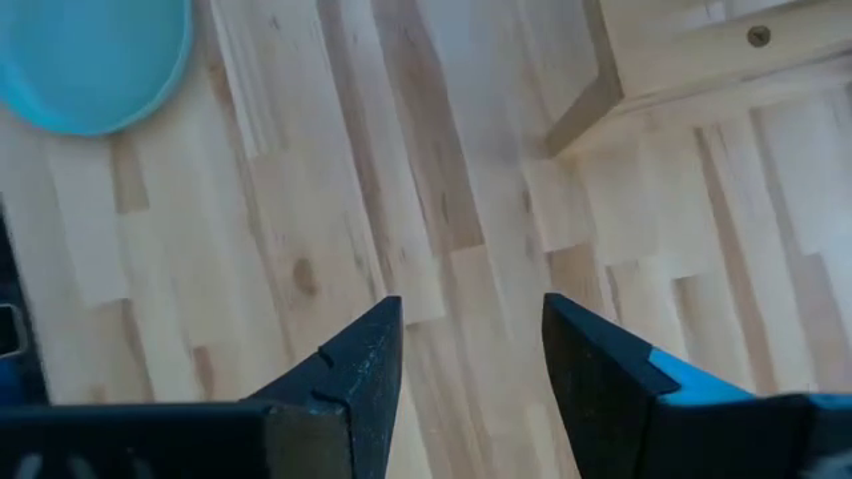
Say whether the arm needs to shift left or right to align with the pale teal plate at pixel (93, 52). Answer in JSON. Answer: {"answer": "left"}
In the approach direction, what's the distance between the fingertips and the pale teal plate? I need it in millimetres. Answer in JSON. Answer: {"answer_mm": 306}
